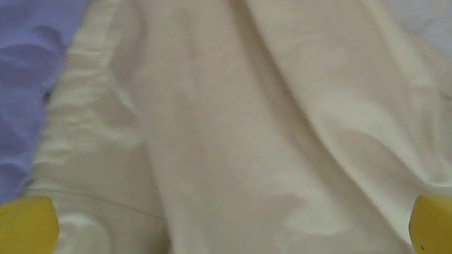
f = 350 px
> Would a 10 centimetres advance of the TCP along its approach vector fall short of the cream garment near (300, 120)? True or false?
true
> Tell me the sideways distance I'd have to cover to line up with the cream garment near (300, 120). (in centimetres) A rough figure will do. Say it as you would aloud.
right: five centimetres
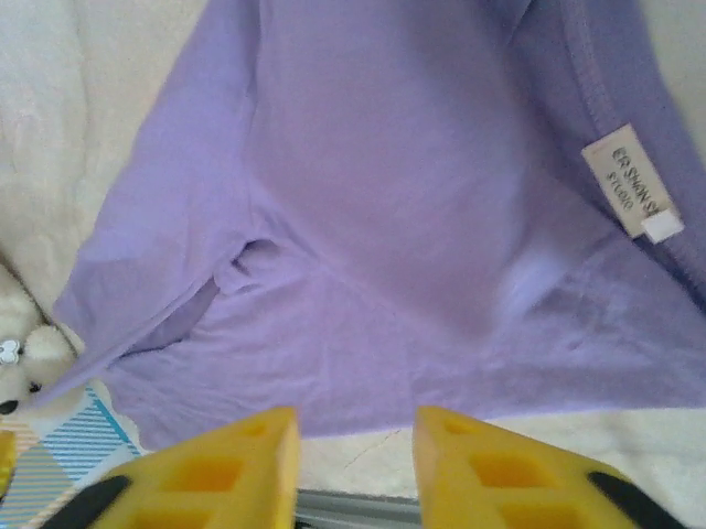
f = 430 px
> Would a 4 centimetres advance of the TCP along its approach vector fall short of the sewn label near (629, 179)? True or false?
true
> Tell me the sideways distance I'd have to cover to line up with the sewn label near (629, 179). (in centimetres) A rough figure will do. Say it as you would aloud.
right: ten centimetres
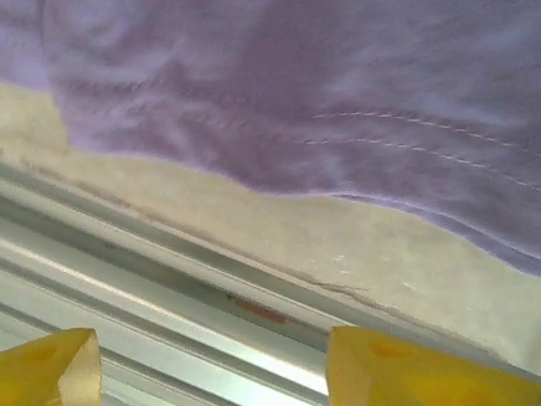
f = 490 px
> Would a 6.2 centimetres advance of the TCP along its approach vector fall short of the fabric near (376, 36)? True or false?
false
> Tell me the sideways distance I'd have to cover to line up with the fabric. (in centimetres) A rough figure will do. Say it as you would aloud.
right: three centimetres
